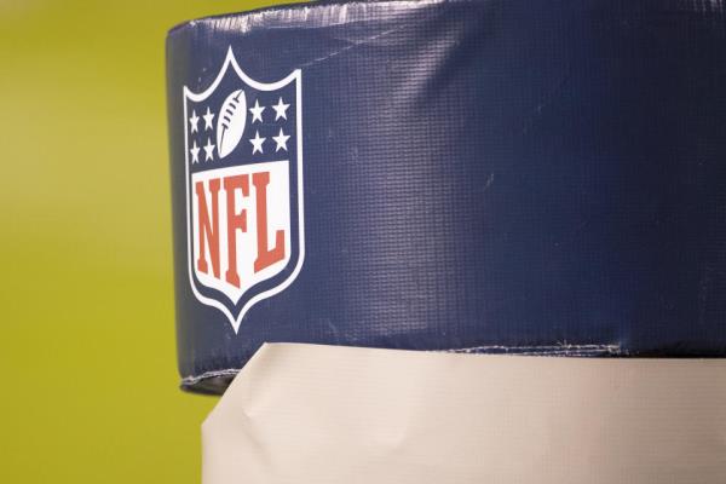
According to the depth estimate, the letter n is 1.45 meters from the camera.
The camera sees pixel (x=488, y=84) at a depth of 1.36 meters.
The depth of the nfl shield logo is 1.42 meters.
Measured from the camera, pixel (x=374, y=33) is 1.38 meters away.
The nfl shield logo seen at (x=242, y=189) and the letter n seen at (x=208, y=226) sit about 0.05 meters from each other.
